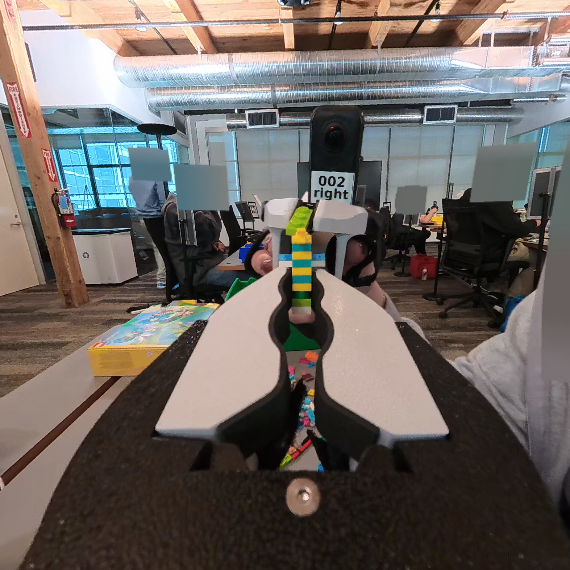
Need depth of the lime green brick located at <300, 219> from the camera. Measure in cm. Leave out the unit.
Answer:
13.9
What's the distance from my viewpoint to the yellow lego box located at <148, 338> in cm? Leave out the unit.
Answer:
60.9
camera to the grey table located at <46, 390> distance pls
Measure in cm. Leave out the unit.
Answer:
55.4
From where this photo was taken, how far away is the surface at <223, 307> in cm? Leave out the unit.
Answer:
10.2
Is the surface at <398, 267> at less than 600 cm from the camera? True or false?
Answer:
true
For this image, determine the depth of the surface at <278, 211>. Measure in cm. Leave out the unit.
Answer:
15.4
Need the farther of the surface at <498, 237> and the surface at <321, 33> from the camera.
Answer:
surface at <321, 33>
